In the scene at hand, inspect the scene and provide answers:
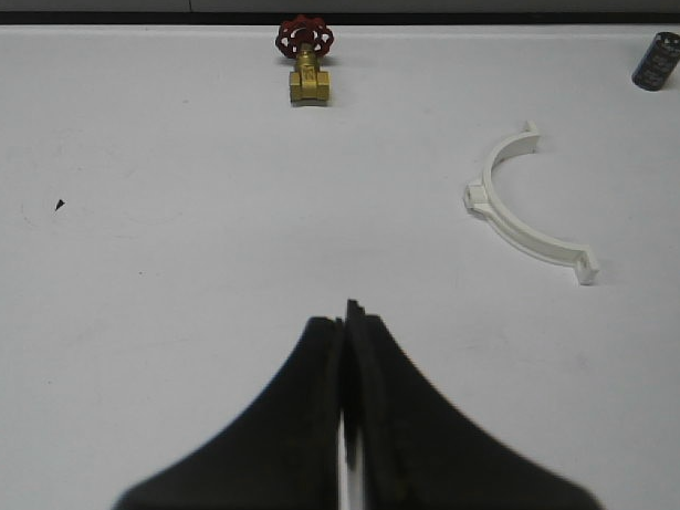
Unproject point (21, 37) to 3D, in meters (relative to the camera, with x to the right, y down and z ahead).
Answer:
(-0.299, -0.205, 0.505)

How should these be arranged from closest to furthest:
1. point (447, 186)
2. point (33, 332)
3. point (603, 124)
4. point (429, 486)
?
point (429, 486), point (33, 332), point (447, 186), point (603, 124)

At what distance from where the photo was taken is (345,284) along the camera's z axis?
37.2cm

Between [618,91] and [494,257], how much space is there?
24.3 cm

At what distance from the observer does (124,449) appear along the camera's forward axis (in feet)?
1.00

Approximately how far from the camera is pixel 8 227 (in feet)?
1.25

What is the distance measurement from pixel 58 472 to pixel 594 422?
0.30 metres

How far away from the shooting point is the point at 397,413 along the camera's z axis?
0.265 feet

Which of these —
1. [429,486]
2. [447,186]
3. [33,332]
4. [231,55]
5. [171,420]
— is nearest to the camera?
[429,486]

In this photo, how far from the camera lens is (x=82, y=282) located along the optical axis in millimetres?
360

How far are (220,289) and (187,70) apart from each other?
9.42 inches

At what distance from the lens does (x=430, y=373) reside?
340 millimetres

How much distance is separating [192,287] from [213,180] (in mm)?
96

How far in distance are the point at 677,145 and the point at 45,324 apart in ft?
1.66

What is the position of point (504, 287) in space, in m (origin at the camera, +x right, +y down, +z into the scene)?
(0.114, 0.022, 0.378)

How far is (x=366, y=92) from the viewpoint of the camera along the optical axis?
1.612 feet

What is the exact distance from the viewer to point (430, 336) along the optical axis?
0.35 meters

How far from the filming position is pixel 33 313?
346 millimetres

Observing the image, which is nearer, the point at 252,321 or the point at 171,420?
the point at 171,420

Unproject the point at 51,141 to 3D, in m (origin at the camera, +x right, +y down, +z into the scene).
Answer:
(-0.229, -0.091, 0.431)

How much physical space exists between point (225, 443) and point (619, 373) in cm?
33.6

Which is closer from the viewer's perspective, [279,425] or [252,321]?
[279,425]

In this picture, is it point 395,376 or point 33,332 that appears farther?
point 33,332
